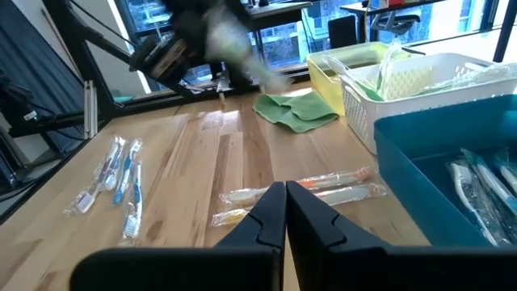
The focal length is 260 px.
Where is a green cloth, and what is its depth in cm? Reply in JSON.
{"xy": [304, 112], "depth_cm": 50.3}
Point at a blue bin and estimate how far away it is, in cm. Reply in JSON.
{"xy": [421, 137], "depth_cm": 32.9}
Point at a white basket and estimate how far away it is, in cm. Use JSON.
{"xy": [422, 71], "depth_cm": 43.6}
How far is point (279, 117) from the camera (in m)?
0.514
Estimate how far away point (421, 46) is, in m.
3.490
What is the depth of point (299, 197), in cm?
8.7
